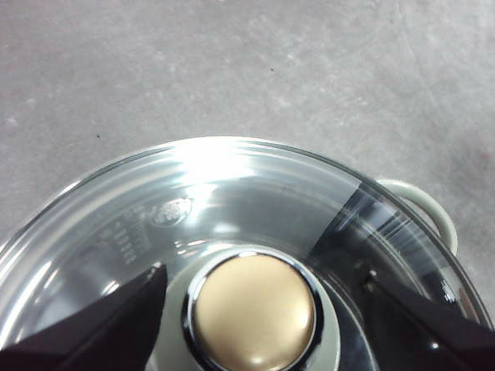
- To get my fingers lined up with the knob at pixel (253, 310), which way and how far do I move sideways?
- left: 0.1 inches
